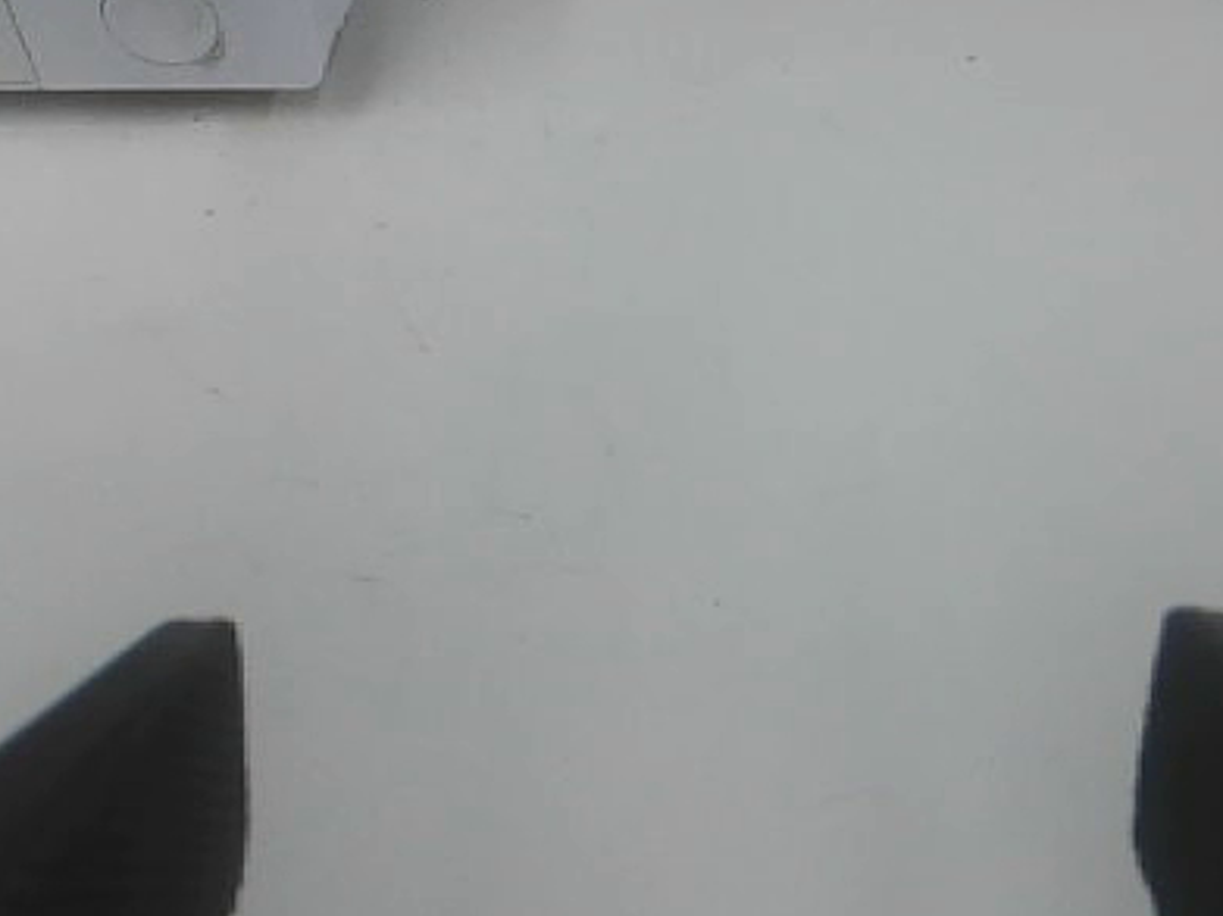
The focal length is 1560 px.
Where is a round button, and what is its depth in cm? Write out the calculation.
Position in the image: (164, 20)
Endpoints: (104, 20), (217, 20)
Span in the image = 217 - 104 = 113 px
True span ≈ 3.5 cm
Depth = focal length * true span / span in the image = 1560 * 3.5 / 113 = 48.3 cm
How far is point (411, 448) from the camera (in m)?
0.434
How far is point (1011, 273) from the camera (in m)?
0.477
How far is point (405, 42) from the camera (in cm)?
55.9
